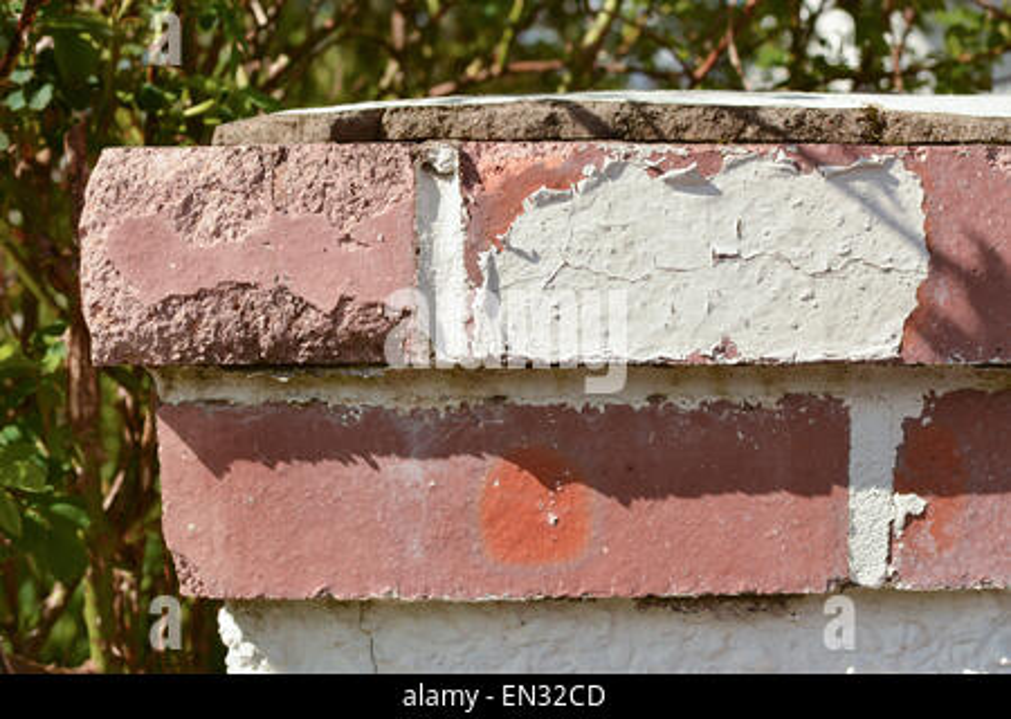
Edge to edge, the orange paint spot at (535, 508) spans 4cm.
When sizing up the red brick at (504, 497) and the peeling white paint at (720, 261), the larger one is the red brick.
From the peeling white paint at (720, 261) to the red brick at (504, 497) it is 11cm.
